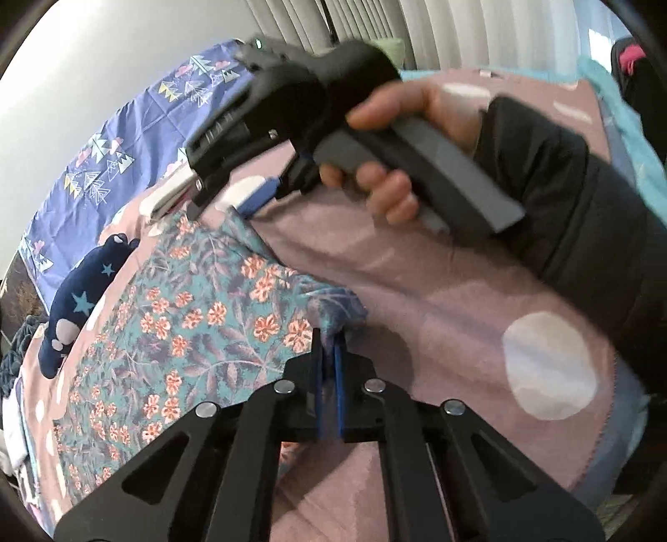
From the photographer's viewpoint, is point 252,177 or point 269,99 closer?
point 269,99

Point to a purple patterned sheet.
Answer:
(125, 138)

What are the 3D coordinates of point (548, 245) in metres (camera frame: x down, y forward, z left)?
(-0.014, 0.105, -0.122)

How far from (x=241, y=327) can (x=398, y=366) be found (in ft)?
0.319

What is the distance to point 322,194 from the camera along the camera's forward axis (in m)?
0.216

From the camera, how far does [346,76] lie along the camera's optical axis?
10.7 cm

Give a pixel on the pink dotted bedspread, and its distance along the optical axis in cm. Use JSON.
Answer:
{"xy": [438, 317], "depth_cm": 13.3}

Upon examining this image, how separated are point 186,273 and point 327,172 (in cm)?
14.9

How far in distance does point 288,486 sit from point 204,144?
200 millimetres

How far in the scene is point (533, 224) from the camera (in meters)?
0.110

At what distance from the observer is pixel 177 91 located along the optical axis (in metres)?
0.761

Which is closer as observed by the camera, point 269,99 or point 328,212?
point 269,99

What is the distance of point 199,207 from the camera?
17.7cm

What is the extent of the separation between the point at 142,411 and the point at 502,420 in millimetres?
230

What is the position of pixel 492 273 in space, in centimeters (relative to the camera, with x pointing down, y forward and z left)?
(0.1, 13.4, -9.9)

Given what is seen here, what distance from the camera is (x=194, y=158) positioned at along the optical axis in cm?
13.0

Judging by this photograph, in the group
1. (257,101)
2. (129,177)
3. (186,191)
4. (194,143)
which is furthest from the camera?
(129,177)

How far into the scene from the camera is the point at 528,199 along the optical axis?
106 mm

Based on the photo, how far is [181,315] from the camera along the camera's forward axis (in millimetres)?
174
